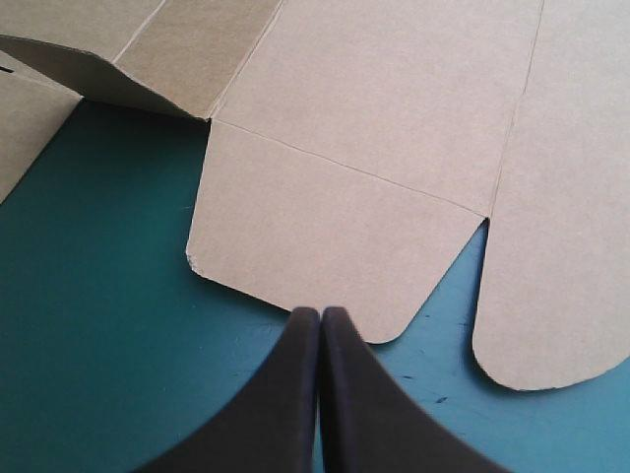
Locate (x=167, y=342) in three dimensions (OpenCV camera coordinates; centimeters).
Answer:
(-7.6, 6.7, 25.4)

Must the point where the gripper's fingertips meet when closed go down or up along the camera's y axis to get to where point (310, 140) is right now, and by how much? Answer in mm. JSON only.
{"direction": "up", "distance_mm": 80}

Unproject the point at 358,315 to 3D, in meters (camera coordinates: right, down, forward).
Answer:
(0.024, 0.054, 0.257)

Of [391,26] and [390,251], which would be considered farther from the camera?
[391,26]

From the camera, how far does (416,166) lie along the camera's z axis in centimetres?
30.6

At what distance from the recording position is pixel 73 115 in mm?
328

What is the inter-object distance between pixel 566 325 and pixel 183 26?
322mm

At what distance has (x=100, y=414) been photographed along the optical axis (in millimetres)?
237

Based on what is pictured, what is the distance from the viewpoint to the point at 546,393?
239 millimetres

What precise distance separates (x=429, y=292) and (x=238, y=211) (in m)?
0.119

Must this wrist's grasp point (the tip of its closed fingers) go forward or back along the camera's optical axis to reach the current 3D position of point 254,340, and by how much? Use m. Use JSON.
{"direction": "forward", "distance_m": 0.132}

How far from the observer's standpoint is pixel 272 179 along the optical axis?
30.0 centimetres

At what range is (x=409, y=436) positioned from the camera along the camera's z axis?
0.068 metres

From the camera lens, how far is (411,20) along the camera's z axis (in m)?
0.374

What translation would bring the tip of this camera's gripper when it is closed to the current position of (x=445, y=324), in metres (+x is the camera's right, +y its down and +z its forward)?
(0.067, 0.026, 0.133)

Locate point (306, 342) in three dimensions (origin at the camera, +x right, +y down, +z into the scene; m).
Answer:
(-0.001, 0.026, 0.098)

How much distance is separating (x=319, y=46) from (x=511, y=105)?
0.464ft

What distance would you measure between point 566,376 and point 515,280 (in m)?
0.053

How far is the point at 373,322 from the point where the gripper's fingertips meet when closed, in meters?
0.138

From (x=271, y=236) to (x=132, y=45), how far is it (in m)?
0.188

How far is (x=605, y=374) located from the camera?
0.243 metres

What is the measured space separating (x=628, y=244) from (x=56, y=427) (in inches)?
12.48

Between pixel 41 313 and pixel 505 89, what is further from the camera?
pixel 505 89

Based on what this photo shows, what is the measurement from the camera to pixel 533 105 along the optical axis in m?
0.333

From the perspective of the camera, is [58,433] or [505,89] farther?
[505,89]
